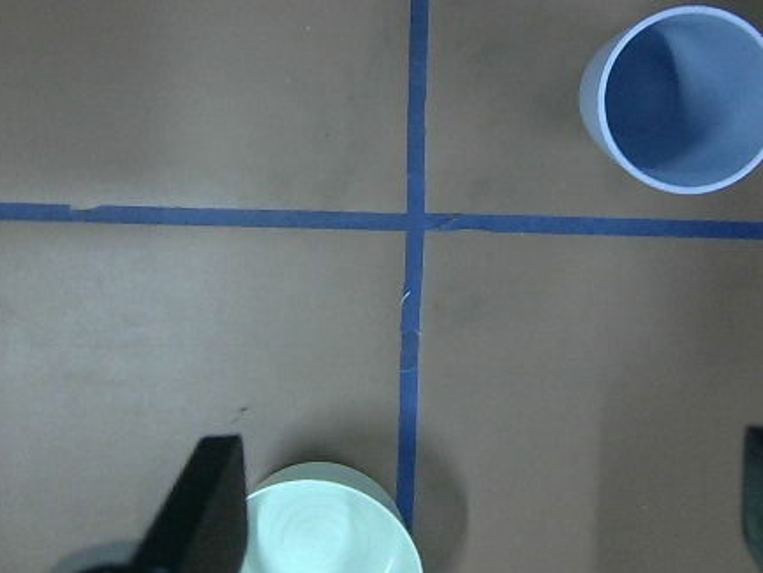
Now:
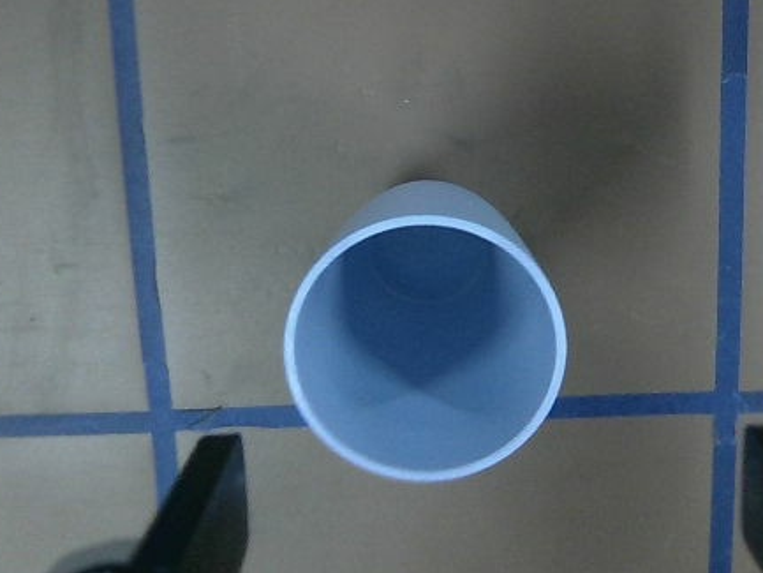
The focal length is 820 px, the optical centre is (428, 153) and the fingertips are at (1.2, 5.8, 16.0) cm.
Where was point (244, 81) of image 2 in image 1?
out of view
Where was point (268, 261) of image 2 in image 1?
[508, 102]
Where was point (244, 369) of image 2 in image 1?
[480, 185]
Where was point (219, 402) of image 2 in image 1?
[460, 209]
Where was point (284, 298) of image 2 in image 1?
[517, 131]
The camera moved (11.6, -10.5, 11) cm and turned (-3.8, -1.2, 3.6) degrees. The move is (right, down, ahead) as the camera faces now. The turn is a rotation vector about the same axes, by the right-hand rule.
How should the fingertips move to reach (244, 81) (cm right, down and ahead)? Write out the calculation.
Match in image 1: out of view, so can't triangulate
Depth by eye ≈ 32.1 cm
Right of the camera = (x - centre x) * depth / focal length = (244 - 428) * 32.1 / 820 = -7.2 cm
Down from the camera = (y - centre y) * depth / focal length = (81 - 153) * 32.1 / 820 = -2.8 cm
From the fingertips = (right, down, depth) - fingertips = (-7.2, -2.8, 32.1) - (1.2, 5.8, 16.0) = (-8.4, -8.6, 16.1) cm
Between the fingers? no
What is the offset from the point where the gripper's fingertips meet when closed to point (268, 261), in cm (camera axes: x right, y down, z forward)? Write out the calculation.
Match in image 1: (508, 102)
Lens distortion: small
Without the rotation = (508, 102) rotated by (3.8, 1.2, -3.6) degrees = (521, 41)
Parallax in x = 521 - 268 = 253 px
Pixels from centre = 521 - 428 = 93 px
Depth = (focal length * move right - pixels from centre * move ahead) / parallax = (820 * 11.6 - 93 * 11) / 253 = (9512 - 1023) / 253 = 8489 / 253 = 33.6 cm
Right of the camera = (x - centre x) * depth / focal length = (268 - 428) * 33.6 / 820 = -6.6 cm
Down from the camera = (y - centre y) * depth / focal length = (261 - 153) * 33.6 / 820 = 4.4 cm
From the fingertips = (right, down, depth) - fingertips = (-6.6, 4.4, 33.6) - (1.2, 5.8, 16.0) = (-7.8, -1.4, 17.6) cm
Between the fingers? no
